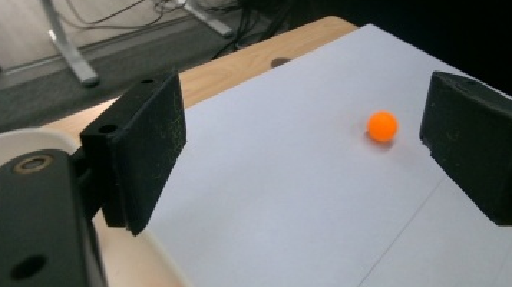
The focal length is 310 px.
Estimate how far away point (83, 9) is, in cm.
194.5
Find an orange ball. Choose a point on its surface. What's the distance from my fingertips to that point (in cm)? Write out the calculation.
Where the fingertips would meet: pixel (297, 102), depth ≈ 10.8 cm
Orange ball: pixel (382, 125), depth ≈ 40.7 cm
Ahead = object depth - fingertip depth = 40.7 - 10.8 = 29.9 cm
Right of the fingertips ≈ 12.4 cm
Down from the fingertips ≈ 1.6 cm
Distance = √(ahead² + right² + down²) = √(29.9² + 12.4² + 1.6²) = 32.4 cm
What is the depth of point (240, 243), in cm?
30.4
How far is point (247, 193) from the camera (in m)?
0.34
